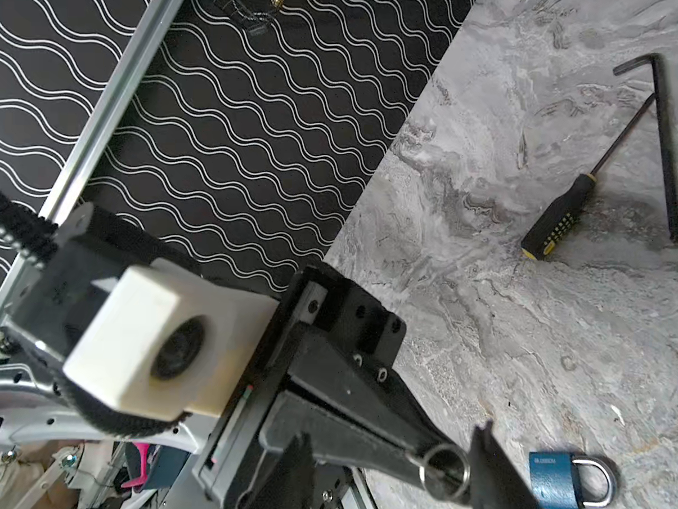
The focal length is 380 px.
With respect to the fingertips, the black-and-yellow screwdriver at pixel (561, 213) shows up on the right side of the frame.
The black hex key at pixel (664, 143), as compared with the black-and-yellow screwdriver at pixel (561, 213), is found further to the right in the image.
